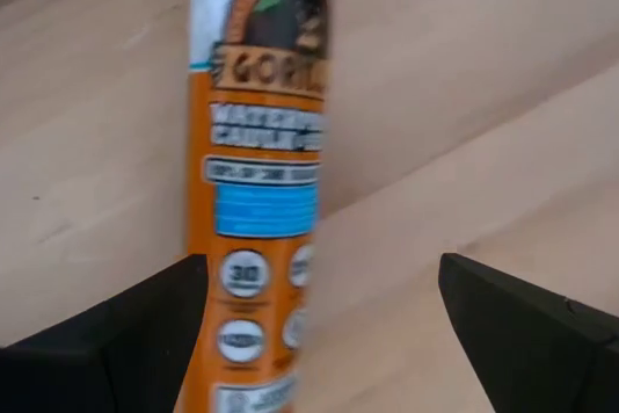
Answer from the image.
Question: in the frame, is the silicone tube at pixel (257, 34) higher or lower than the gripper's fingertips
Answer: Higher

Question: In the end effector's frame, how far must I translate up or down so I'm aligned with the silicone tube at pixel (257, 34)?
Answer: 0.066 m up

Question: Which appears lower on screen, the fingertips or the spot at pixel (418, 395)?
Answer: The spot at pixel (418, 395)

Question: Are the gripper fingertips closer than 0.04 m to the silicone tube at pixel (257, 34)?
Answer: No

